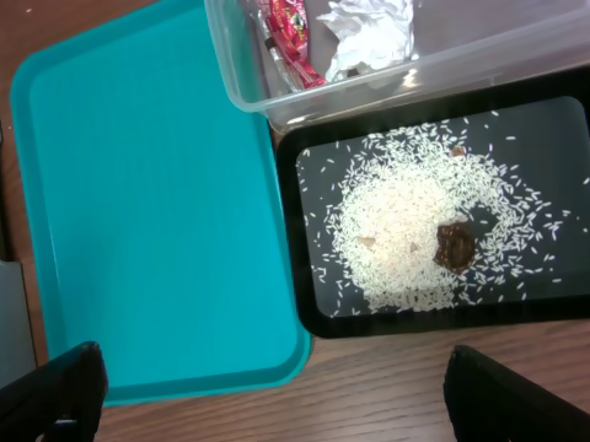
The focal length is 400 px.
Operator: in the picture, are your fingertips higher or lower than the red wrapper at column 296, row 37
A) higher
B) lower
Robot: B
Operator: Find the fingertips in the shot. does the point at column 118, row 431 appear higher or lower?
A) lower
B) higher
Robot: A
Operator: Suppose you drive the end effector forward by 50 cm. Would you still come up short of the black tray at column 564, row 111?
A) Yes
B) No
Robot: B
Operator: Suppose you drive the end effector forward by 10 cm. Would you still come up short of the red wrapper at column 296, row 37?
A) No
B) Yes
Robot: B
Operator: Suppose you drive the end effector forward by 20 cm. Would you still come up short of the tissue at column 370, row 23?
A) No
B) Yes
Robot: B
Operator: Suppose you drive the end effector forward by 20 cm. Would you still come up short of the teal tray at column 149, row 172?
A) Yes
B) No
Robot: A
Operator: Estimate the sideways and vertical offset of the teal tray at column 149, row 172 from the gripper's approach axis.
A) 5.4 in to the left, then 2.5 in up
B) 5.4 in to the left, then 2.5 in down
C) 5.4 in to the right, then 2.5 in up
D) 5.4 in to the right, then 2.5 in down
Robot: B
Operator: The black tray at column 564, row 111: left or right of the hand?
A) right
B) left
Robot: A
